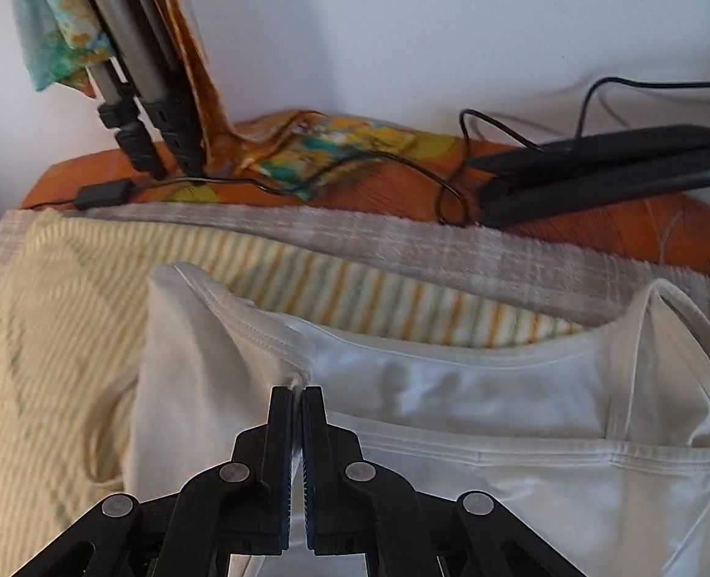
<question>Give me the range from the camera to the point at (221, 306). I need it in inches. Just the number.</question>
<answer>5.5</answer>
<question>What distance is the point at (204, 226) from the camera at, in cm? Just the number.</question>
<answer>21.2</answer>
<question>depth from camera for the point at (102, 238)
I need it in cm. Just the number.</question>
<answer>21.7</answer>
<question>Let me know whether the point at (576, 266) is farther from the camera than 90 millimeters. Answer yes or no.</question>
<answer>yes</answer>
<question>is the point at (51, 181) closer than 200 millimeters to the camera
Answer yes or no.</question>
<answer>no</answer>
